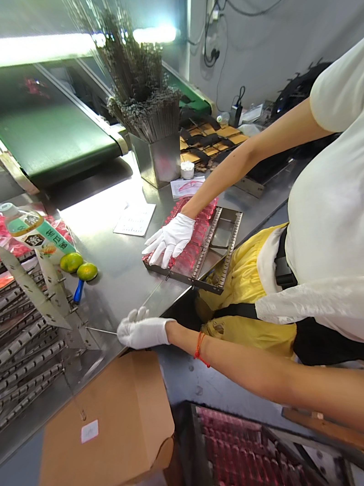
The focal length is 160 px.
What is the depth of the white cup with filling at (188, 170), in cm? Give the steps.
Endpoints: (187, 160), (187, 179)
Real span ~ 9.5 cm
Apparent span = 179 - 160 = 19 px
Distance from the camera = focal length * real span / apparent span = 160 * 9.5 / 19 = 80.0 cm
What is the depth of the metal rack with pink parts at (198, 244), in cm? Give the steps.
Endpoints: (216, 198), (190, 285)
Real span ~ 31.3 cm
Apparent span = sqrt((216 - 190)**2 + (285 - 198)**2) = 91 px
Distance from the camera = focal length * real span / apparent span = 160 * 31.3 / 91 = 55.0 cm
